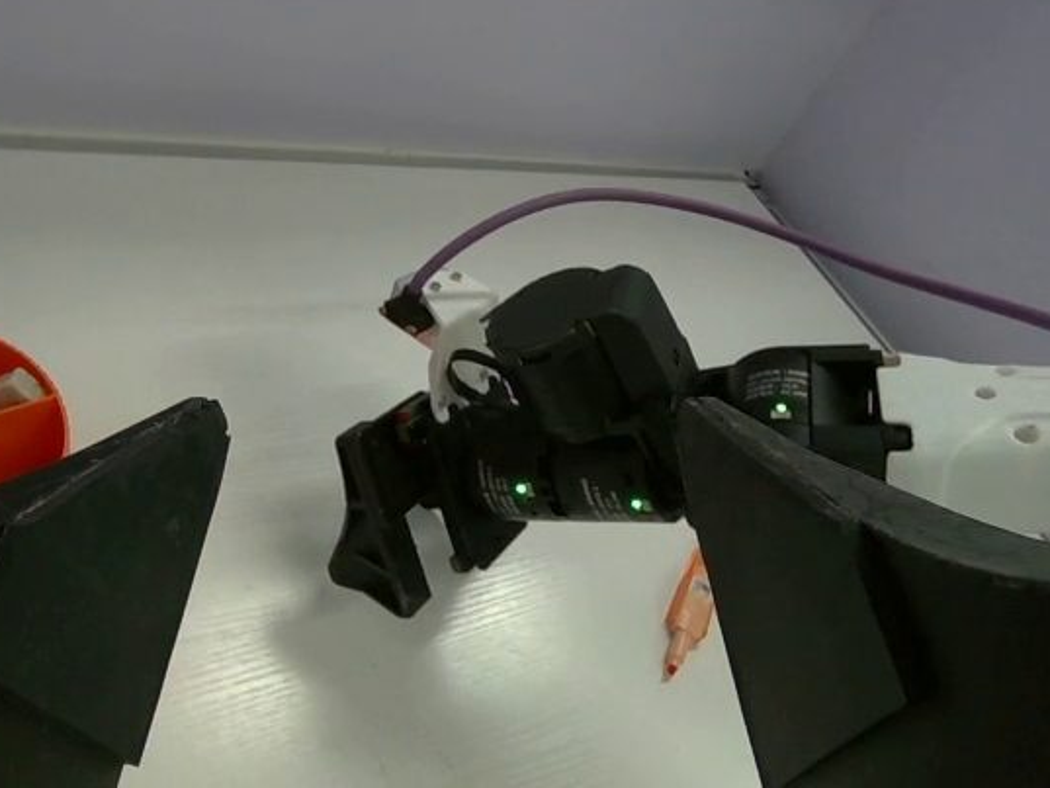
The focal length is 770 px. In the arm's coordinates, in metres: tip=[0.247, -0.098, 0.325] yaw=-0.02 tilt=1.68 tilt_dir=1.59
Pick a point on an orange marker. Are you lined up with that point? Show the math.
Orange marker: pixel (689, 620)
Going straight down, the gripper lands: below the image
Error right in the image ≈ 0.262 m
Error up in the image ≈ 0.128 m
Image right, in the arm's axes = (cos(yaw), sin(yaw)) = (cos(-0.02), sin(-0.02)) = (1.000, -0.020)
Image up, in the arm's axes = (-sin(yaw), cos(yaw)) = (0.020, 1.000)
Move = error right × image right + error up × image up = 0.262 × (1.000, -0.020) + 0.128 × (0.020, 1.000) = (0.265, 0.123) m
Target = tip + move = (0.247, -0.098) + (0.265, 0.123) = (0.512, 0.025) m
Length of the move = √(0.265² + 0.123²) = 0.292 m
Lined up (within 0.02 m)? 0.292 ≥ 0.02, so no
